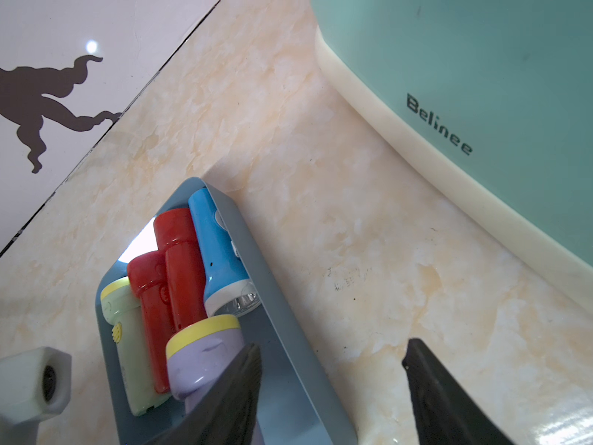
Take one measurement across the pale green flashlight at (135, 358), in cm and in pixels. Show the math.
Actual size ≈ 12.4 cm
Opposite edges: (110, 282), (152, 408)
Size in pixels = √((152 − 110)² + (408 − 282)²) = 133 px
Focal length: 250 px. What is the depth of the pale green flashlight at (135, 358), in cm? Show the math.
Depth = focal length × actual size ÷ size in pixels = 250 × 12.4 ÷ 133 = 23.3 cm
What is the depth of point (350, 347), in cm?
19.5
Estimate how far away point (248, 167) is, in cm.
27.9
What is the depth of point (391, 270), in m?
0.195
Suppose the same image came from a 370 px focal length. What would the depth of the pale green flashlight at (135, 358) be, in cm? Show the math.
Depth = focal length × actual size ÷ size in pixels = 370 × 12.4 ÷ 133 = 34.5 cm
